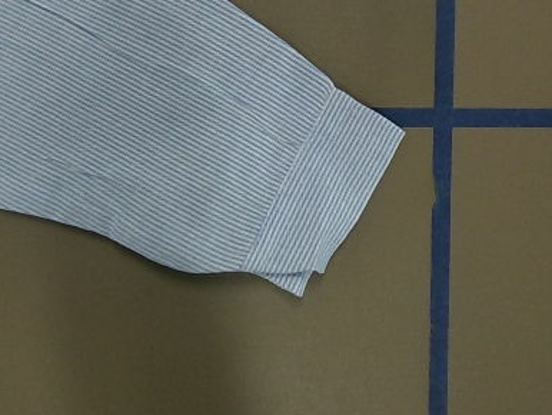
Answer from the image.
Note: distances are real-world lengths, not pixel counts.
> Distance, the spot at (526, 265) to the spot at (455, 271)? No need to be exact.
0.04 m
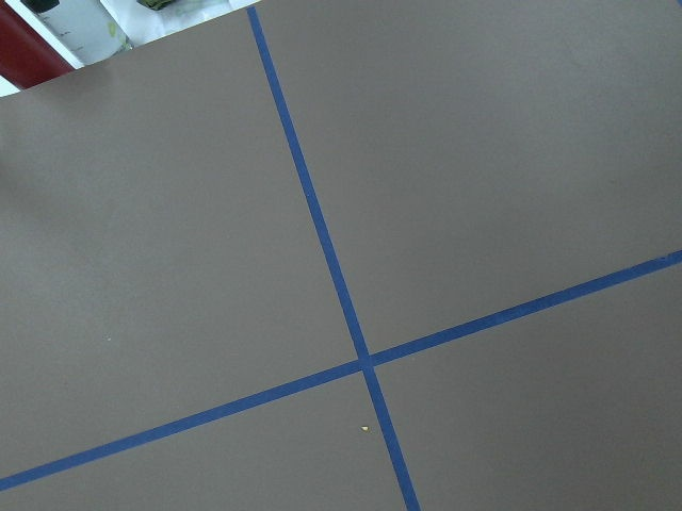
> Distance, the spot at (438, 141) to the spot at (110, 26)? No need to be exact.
0.44 m
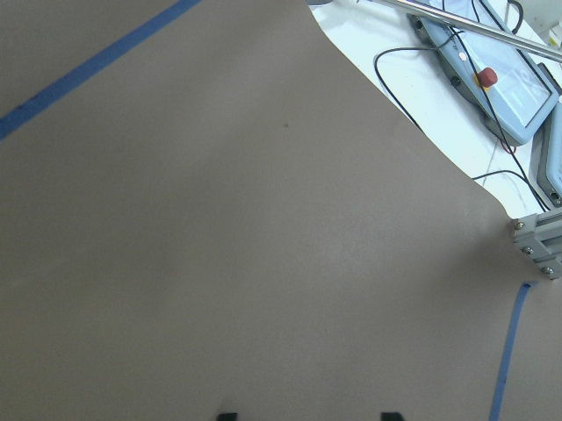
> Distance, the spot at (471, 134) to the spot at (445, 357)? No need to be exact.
0.43 m
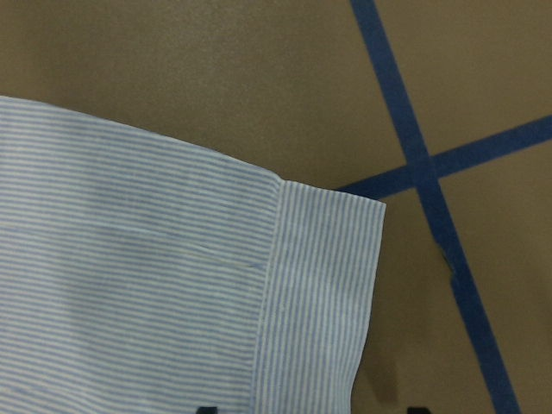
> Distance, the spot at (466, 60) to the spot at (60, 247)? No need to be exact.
0.19 m
